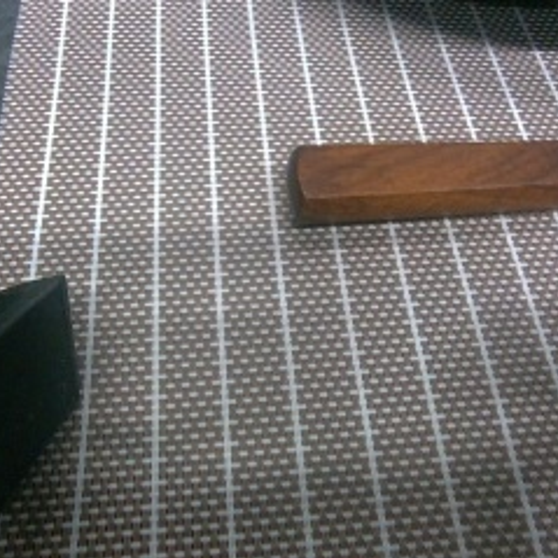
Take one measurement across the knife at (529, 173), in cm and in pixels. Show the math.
Real size ≈ 1.4 cm
Edge pixels: (529, 143), (531, 211)
Size in the image = √((531 - 529)² + (211 - 143)²) = 68 px
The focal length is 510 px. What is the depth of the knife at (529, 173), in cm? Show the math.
Distance from the camera = focal length · real size / size in the image = 510 · 1.4 / 68 = 10.5 cm
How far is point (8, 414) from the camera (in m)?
0.07
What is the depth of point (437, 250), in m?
0.11
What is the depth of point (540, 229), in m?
0.11
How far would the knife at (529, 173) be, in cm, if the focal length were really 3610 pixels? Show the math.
Distance from the camera = focal length · real size / size in the image = 3610 · 1.4 / 68 = 74.3 cm
